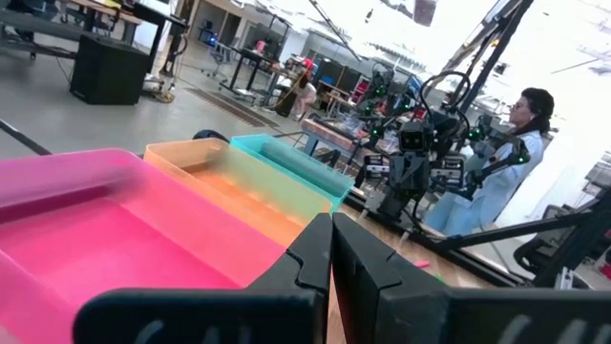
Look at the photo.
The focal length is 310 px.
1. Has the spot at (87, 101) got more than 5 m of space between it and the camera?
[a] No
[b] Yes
[a] No
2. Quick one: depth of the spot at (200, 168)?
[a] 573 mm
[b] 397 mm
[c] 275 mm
[a] 573 mm
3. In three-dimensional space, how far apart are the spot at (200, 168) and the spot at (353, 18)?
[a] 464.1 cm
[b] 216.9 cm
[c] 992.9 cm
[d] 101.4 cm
[a] 464.1 cm
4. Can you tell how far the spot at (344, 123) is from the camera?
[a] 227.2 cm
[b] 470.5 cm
[a] 227.2 cm
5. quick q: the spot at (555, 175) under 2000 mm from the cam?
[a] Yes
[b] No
[b] No
